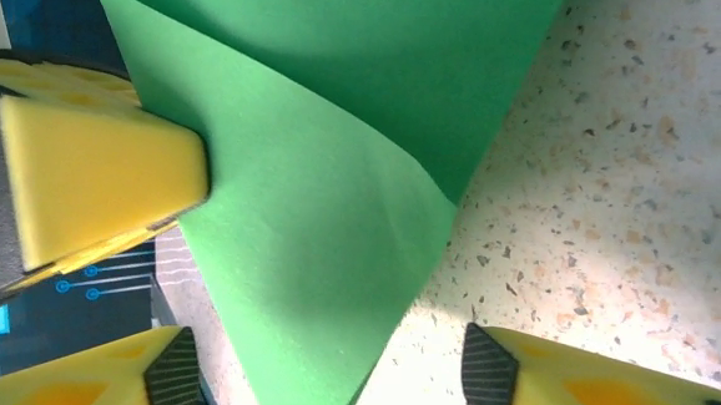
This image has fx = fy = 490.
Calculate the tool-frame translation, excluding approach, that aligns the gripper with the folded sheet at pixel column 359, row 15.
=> 0.2 inches to the right, 2.2 inches up.
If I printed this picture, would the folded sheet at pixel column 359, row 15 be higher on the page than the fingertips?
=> Yes.
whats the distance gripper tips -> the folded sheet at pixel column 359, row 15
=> About 2.6 inches.
